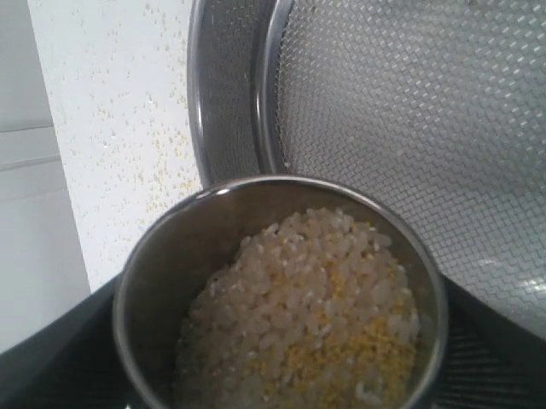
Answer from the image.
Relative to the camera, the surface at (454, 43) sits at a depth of 14cm.
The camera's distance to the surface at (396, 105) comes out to 16cm.
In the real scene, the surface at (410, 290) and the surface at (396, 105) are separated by 9cm, point to point.
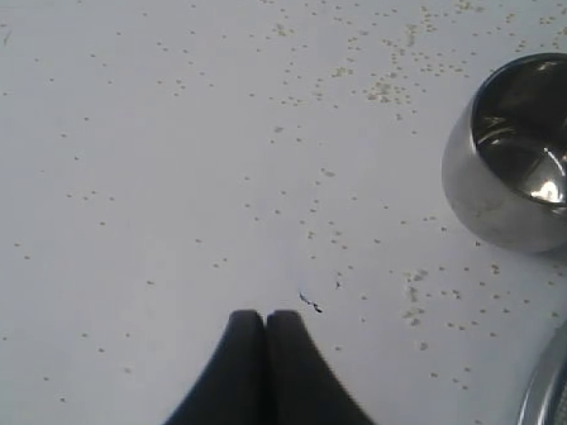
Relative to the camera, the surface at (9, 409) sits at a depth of 31cm.
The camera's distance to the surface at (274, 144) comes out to 34cm.
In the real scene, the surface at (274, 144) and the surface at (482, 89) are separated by 12cm, point to point.
